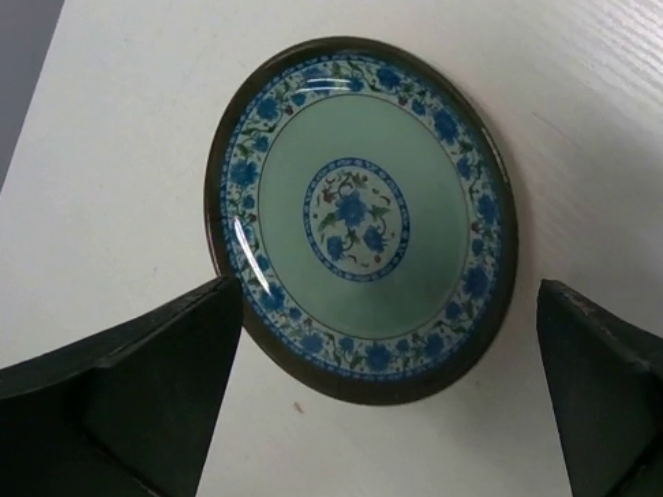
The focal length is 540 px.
how far ahead of the gripper tips is the blue-patterned round plate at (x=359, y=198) along its axis
Use centimeters. Use a full sentence.
Only counting the approach direction, the blue-patterned round plate is forward of the fingertip plane by 8 cm.

Lateral offset direction of the blue-patterned round plate relative to the TCP: left or right? Use a full sentence.
To line up with the blue-patterned round plate, the gripper must shift left.

